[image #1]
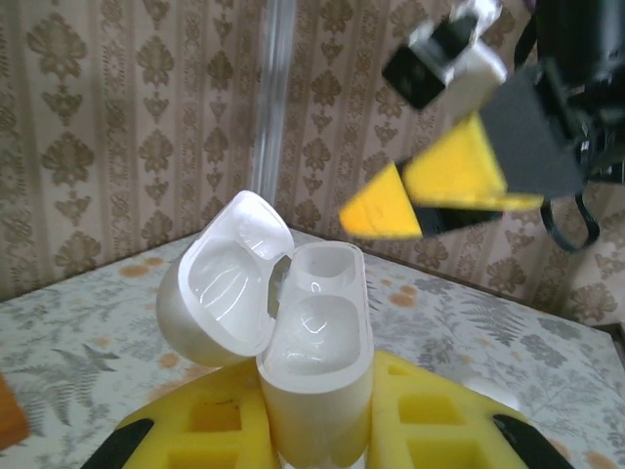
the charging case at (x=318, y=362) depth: 6.7 centimeters.
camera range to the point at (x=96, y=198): 54.3 centimeters.
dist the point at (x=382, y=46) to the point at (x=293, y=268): 71.3 centimeters.
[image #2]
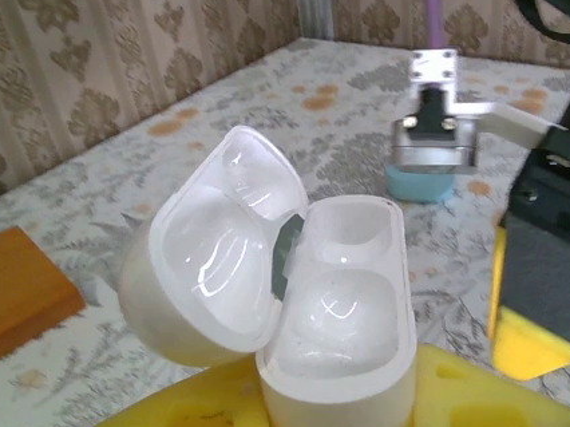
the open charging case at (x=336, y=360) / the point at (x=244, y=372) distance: 1.8 centimeters.
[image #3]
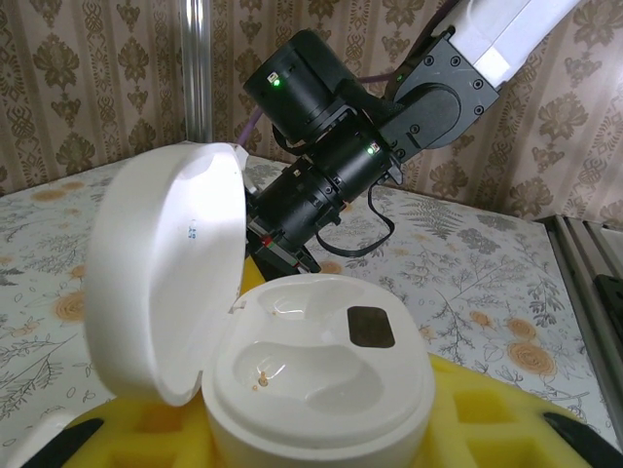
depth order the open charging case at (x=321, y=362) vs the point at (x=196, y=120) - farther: The point at (x=196, y=120).
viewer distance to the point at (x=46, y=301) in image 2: 37.0 centimeters.
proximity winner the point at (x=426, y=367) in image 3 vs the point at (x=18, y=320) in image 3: The point at (x=426, y=367) in image 3.
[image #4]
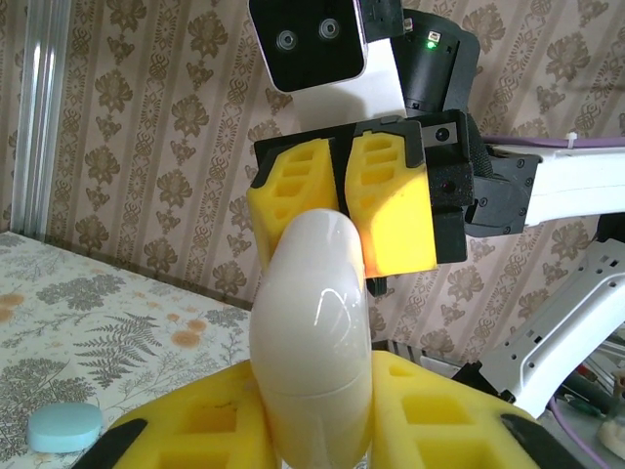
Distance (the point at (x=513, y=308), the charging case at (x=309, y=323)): 75.5 centimeters.
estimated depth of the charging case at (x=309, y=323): 6.0 centimeters.
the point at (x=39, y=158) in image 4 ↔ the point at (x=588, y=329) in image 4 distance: 86.4 centimeters.
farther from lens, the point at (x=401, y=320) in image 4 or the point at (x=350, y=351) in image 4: The point at (x=401, y=320) in image 4.
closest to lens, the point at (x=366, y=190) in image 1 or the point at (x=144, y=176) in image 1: The point at (x=366, y=190) in image 1.
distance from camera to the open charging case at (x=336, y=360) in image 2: 6.8 centimeters.
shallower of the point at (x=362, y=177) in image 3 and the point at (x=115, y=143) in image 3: The point at (x=362, y=177) in image 3.
